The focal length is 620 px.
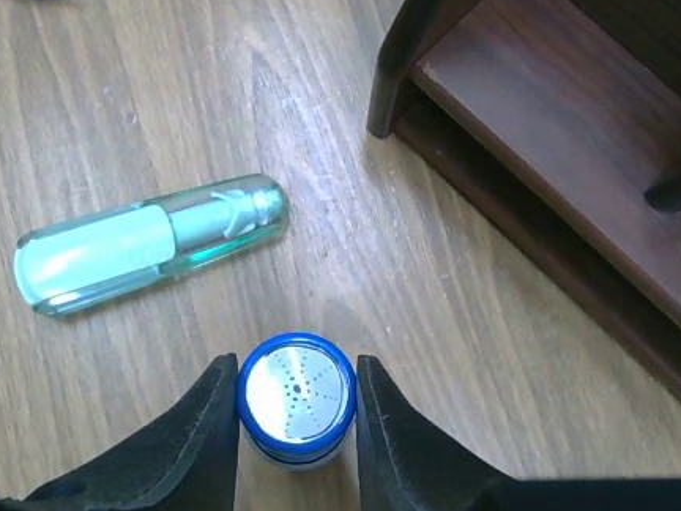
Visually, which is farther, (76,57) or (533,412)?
(76,57)

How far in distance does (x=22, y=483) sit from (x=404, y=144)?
0.16 m

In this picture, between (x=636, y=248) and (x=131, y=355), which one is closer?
(x=636, y=248)

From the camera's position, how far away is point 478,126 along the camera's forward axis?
0.17m

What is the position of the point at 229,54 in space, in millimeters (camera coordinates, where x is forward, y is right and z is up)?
(217, -39, 69)

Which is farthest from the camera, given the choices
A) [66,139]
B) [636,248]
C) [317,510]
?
[66,139]

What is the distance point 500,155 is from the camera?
17.0 cm

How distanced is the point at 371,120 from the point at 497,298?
7.1 centimetres

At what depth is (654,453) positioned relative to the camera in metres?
0.19

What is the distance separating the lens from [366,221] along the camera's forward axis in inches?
8.09

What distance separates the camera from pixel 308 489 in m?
0.18

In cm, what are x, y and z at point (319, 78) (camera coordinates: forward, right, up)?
(21.6, -0.7, 6.1)

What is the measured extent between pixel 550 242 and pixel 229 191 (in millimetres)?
101

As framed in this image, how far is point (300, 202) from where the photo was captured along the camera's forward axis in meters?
0.21

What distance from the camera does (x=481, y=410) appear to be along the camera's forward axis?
0.19 m

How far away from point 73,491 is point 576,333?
0.17 m

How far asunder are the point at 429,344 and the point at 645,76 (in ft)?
0.32

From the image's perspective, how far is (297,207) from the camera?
0.674ft

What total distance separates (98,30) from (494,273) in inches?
6.27

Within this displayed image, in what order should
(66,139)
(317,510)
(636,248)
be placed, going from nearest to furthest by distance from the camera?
1. (636,248)
2. (317,510)
3. (66,139)

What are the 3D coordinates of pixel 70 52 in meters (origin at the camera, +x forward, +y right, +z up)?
(0.214, -0.094, 0.070)

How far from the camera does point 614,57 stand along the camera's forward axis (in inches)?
6.74

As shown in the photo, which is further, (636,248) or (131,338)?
(131,338)
